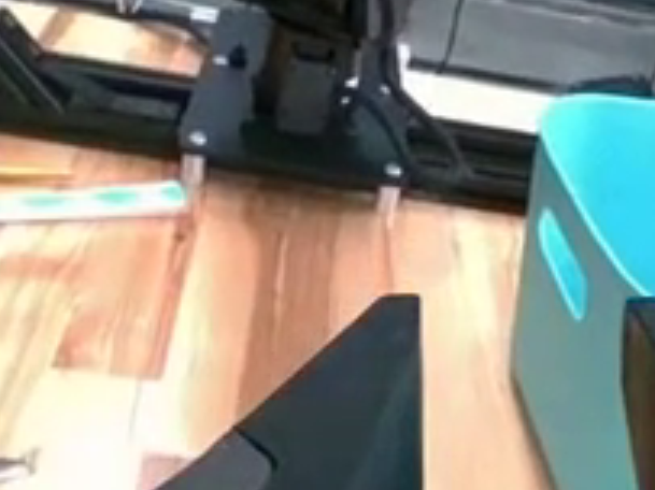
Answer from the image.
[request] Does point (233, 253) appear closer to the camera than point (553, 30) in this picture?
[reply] yep
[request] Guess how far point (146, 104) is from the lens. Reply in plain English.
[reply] 589 millimeters from the camera.
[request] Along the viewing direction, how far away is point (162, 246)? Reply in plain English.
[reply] Its depth is about 516 millimeters.
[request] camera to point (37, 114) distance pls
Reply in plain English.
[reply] 574 millimeters, roughly.
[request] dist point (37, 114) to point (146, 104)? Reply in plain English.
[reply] roughly 58 millimeters
